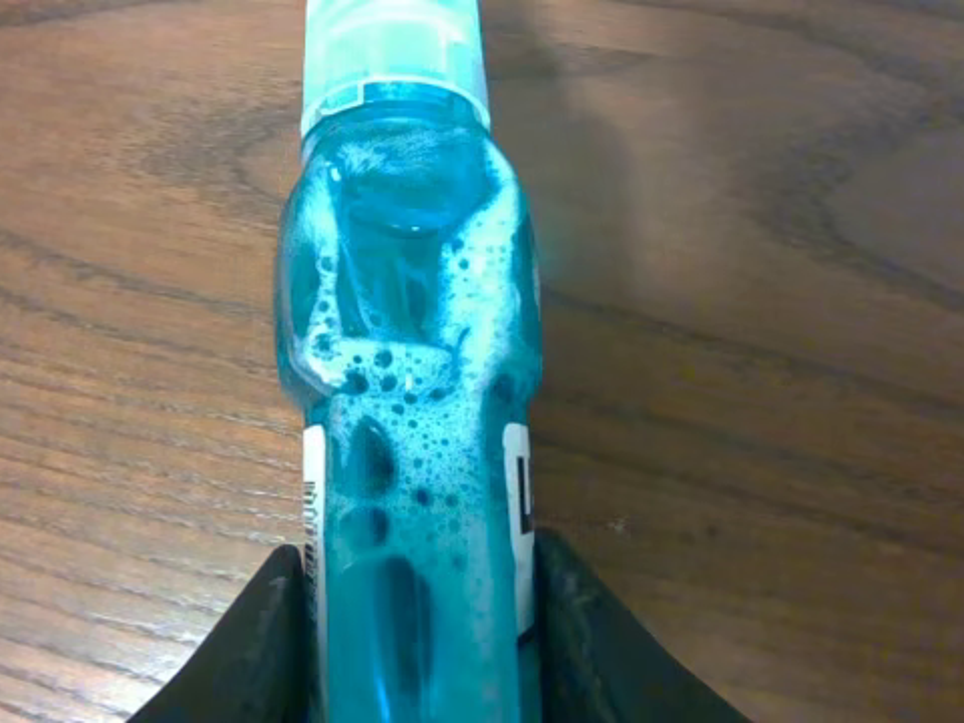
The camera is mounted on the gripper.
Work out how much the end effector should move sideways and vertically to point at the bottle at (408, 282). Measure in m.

Move 0.001 metres to the right and 0.046 metres up to align with the bottle at (408, 282).

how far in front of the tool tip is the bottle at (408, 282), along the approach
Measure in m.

0.007 metres ahead.

